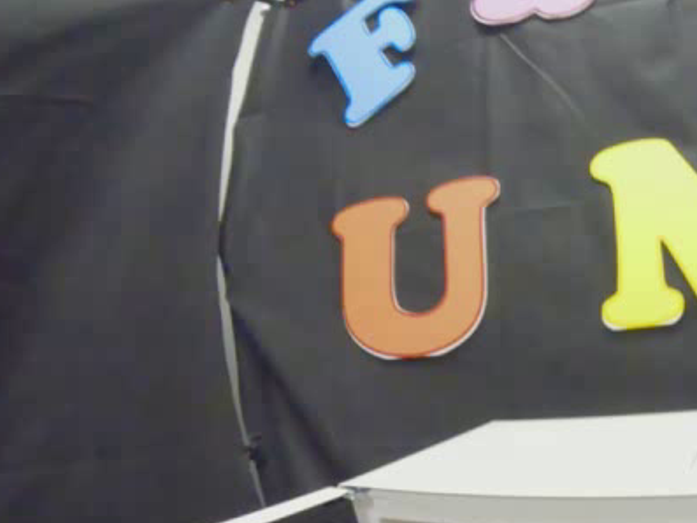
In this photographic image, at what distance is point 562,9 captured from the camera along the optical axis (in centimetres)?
82.5

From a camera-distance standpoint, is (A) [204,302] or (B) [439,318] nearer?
(B) [439,318]

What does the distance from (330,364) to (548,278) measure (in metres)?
0.41

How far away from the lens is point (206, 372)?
104.3 cm

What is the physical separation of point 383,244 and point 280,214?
0.25 metres

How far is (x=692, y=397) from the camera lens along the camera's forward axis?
1.949ft

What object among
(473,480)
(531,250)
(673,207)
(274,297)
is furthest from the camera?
(274,297)

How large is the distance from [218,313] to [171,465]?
336 millimetres

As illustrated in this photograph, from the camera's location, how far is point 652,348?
644 mm

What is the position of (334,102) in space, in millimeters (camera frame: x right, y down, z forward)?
(-54, -339, 1062)

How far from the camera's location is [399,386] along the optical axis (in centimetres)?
87.9

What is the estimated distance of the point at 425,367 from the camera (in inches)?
33.76

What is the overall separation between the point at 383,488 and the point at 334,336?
52.7 cm

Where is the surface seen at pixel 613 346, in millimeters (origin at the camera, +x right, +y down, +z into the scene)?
(354, 129, 682)

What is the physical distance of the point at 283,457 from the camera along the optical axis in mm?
984

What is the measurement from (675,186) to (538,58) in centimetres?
35.3

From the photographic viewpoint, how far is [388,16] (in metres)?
1.04

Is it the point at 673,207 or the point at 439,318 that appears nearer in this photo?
the point at 673,207

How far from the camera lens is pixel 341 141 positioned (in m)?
1.03

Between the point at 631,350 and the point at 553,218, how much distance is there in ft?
0.81

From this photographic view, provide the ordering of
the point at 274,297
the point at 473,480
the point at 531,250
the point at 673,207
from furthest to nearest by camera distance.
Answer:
the point at 274,297, the point at 531,250, the point at 673,207, the point at 473,480

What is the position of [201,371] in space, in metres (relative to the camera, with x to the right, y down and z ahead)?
(-0.298, 0.211, 1.040)

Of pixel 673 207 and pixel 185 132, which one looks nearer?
pixel 673 207
